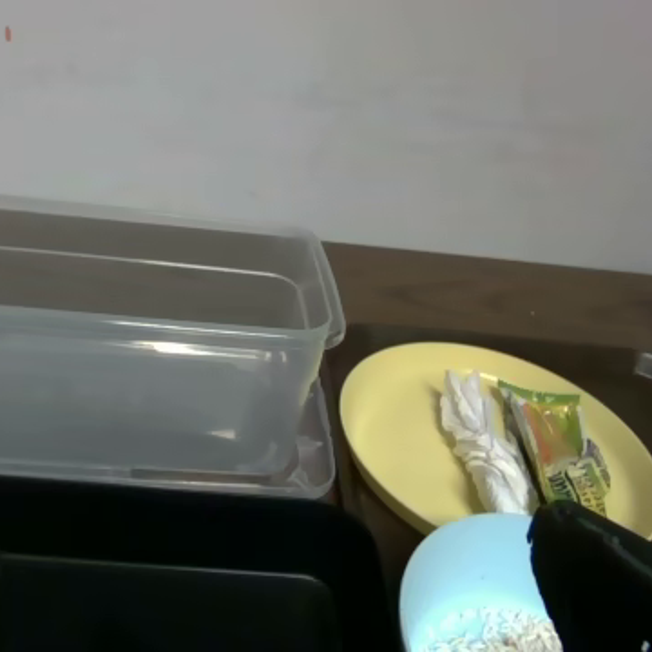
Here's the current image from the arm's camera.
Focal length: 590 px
<question>Which direction should the gripper move sideways to line up with the light blue bowl located at (466, 571)?</question>
<answer>Right.</answer>
<question>Is the black tray located at (149, 569) at a distance of at most 500 millimetres from the gripper's fingertips, in a straight line?</question>
<answer>Yes.</answer>
<question>Assuming the fingertips can cover 140 millimetres in a straight line, is the round yellow plate located at (393, 388) too far for them to reach?</question>
<answer>Yes.</answer>
<question>Is the light blue bowl located at (466, 571) a place that the round yellow plate located at (393, 388) reaches by moving closer to the camera or farther from the camera?</question>
<answer>Closer.</answer>
<question>From what you can see on screen, is the light blue bowl located at (466, 571) up or down from the round yellow plate located at (393, 388)?</question>
<answer>Down.</answer>
